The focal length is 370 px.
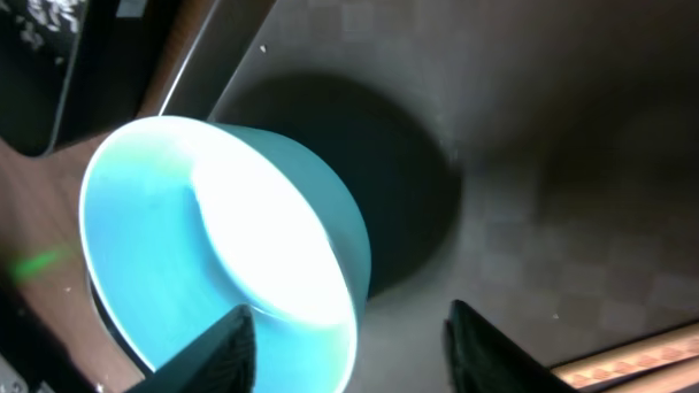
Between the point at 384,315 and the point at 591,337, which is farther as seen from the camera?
the point at 384,315

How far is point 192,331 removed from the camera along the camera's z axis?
0.173 meters

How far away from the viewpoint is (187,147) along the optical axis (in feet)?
0.482

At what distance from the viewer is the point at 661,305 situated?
0.121 meters

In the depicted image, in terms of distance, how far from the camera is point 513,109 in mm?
119

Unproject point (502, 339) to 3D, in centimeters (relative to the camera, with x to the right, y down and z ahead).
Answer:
(3.3, 3.1, 8.0)

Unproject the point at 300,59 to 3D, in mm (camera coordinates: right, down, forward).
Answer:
(-19, -52, 141)

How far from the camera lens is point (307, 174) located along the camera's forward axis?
0.122 meters

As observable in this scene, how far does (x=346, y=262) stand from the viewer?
0.111 meters

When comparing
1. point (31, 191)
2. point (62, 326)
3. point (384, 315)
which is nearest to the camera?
point (384, 315)

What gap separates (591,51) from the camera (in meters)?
0.107

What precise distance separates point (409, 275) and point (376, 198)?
0.035 metres

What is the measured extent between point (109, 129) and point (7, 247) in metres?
0.205

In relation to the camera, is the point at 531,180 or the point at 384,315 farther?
the point at 384,315

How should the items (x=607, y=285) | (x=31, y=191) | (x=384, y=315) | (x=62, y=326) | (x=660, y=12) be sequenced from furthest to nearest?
(x=62, y=326) > (x=31, y=191) > (x=384, y=315) > (x=607, y=285) > (x=660, y=12)

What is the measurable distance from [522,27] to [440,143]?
4.2 cm

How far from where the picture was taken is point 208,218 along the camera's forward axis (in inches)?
7.03

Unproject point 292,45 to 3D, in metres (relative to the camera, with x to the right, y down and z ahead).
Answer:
(-0.022, -0.057, 0.140)

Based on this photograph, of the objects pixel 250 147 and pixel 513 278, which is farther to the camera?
pixel 513 278

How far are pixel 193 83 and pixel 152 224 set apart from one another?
0.064 metres

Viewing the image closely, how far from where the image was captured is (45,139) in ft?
0.565

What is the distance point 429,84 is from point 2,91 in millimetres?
202

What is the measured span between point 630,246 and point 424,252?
66 millimetres
